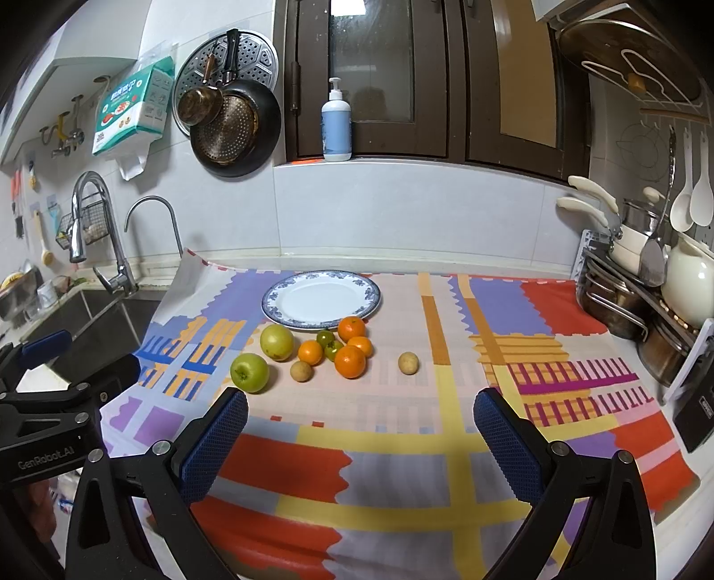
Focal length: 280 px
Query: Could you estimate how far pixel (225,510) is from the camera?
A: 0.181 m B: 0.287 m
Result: A
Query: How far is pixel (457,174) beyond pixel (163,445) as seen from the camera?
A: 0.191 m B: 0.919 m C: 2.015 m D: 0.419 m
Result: D
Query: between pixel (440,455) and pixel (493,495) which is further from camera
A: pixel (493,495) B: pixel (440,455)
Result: B
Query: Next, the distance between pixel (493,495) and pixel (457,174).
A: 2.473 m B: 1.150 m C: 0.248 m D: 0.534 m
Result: D
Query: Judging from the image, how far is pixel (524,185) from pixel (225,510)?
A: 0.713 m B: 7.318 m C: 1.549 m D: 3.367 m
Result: A
